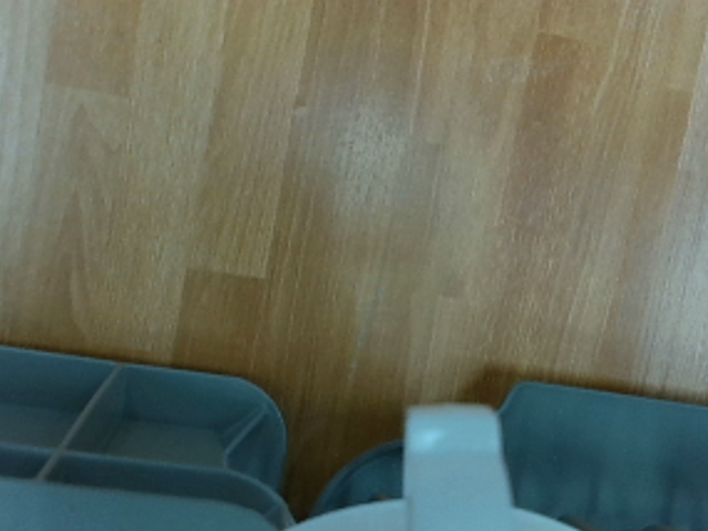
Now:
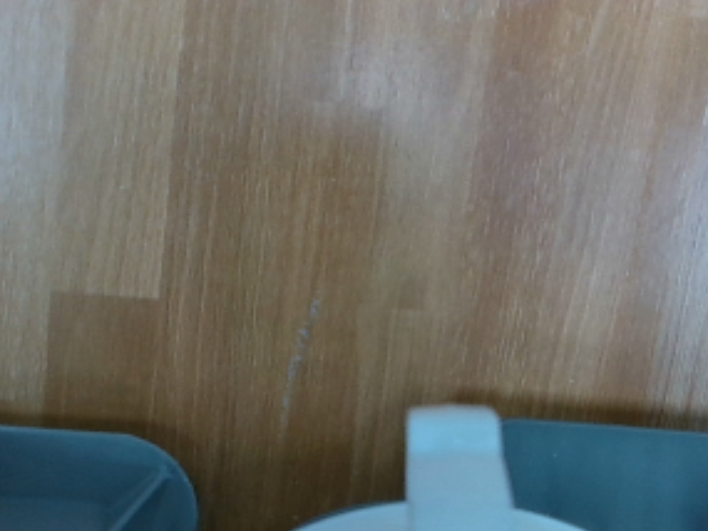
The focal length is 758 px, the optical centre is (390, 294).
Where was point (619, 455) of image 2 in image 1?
[610, 416]
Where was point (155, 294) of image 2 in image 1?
[262, 274]
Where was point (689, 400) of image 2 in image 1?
[664, 381]
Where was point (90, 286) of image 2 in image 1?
[216, 266]
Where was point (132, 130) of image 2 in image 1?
[256, 151]
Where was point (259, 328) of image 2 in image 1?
[337, 306]
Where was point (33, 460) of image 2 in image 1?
[168, 393]
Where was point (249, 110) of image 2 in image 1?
[342, 140]
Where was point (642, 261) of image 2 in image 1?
[629, 270]
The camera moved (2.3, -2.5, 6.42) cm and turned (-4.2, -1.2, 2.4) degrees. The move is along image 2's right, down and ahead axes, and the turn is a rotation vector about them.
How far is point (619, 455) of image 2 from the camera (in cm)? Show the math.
Match in image 1: (610, 416)
Lens distortion: small
Without the rotation = (610, 416) rotated by (4.2, 1.2, -2.4) degrees = (629, 351)
Parallax in y = 351 - 455 = -104 px
Pixels from centre = 351 - 294 = 57 px
Depth = (focal length * move down - pixels from centre * move ahead) / parallax = (758 * (-2.5) - 57 * 6.42) / (-104) = (-1895 - 365.94) / (-104) = -2260.94 / (-104) = 21.7 cm
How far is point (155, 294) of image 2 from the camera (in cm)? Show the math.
Match in image 1: (262, 274)
Lens distortion: small
Without the rotation = (262, 274) rotated by (4.2, 1.2, -2.4) degrees = (276, 223)
Parallax in x = 276 - 155 = 121 px
Pixels from centre = 276 - 390 = -114 px
Depth = (focal length * move right - pixels from centre * move ahead) / parallax = (758 * 2.3 - (-114) * 6.42) / 121 = (1743.4 - (-731.88)) / 121 = 2475.28 / 121 = 20.5 cm
